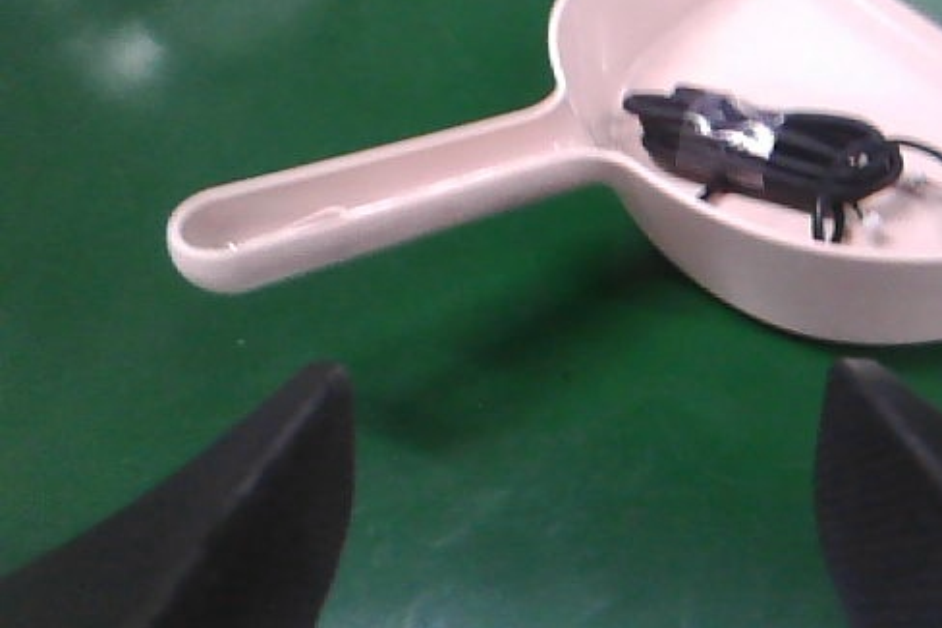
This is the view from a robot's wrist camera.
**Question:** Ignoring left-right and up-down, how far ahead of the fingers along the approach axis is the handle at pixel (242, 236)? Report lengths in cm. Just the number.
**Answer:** 14.5

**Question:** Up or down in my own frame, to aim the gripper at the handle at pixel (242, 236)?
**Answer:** down

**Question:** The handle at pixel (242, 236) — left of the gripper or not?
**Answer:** Yes.

